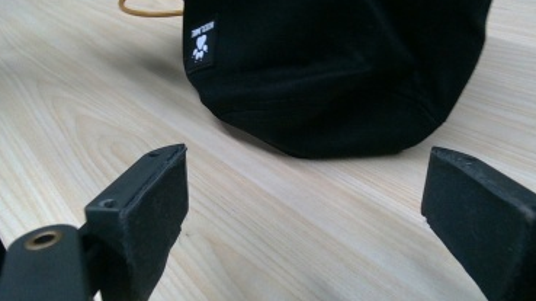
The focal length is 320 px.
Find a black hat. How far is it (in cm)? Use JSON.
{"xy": [333, 47], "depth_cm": 15.4}
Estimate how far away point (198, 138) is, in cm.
20.8
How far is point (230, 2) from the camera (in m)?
0.17
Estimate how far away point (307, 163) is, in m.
0.18
